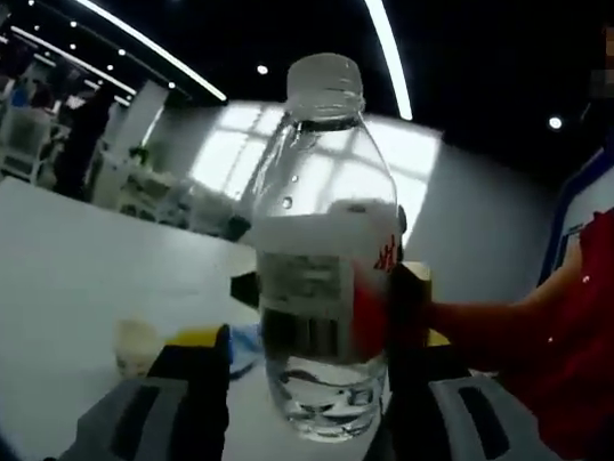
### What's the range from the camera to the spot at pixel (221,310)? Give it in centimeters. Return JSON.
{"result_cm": 59.7}

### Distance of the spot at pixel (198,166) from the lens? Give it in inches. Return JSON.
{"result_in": 164.7}

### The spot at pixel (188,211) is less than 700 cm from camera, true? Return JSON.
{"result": true}

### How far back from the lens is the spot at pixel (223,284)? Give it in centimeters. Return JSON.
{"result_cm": 77.8}

